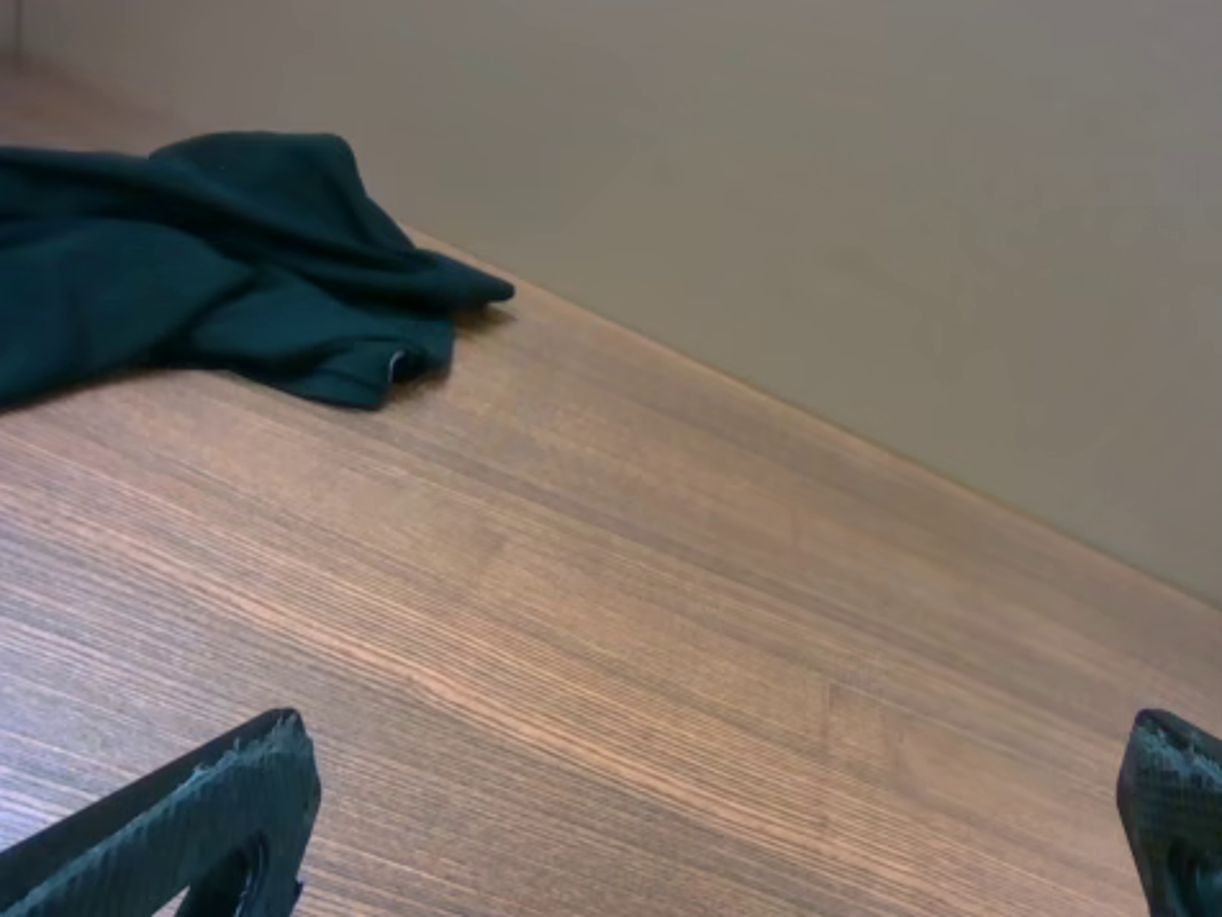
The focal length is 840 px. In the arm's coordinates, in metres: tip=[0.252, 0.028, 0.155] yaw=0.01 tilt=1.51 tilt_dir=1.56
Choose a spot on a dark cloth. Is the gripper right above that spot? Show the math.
Dark cloth: at (214, 253)
Going straight down, the gripper lands: below the image
Gap right in the image ≈ -0.208 m
Gap up in the image ≈ 0.325 m
Image right, in the arm's axes = (cos(yaw), sin(yaw)) = (cos(0.01), sin(0.01)) = (1.000, 0.010)
Image up, in the arm's axes = (-sin(yaw), cos(yaw)) = (-0.010, 1.000)
Move = gap right * image right + gap up * image up = -0.208 * (1.000, 0.010) + 0.325 * (-0.010, 1.000) = (-0.211, 0.323) m
Goal = tip + move = (0.252, 0.028) + (-0.211, 0.323) = (0.041, 0.351) m
Distance to move = sqrt((-0.211)^2 + 0.323^2) = 0.386 m
Lined up (within 0.02 m)? 0.386 >= 0.02, so no
